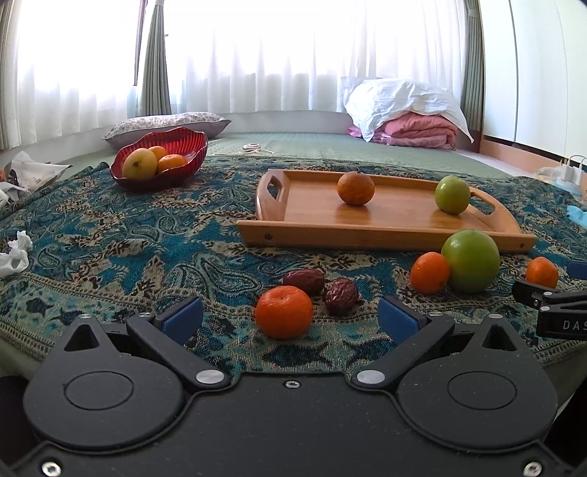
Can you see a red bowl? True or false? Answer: true
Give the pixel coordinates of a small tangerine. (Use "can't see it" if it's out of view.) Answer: <283, 312>
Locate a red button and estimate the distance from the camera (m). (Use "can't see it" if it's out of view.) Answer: can't see it
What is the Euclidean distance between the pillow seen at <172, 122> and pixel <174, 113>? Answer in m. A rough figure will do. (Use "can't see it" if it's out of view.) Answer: 0.5 meters
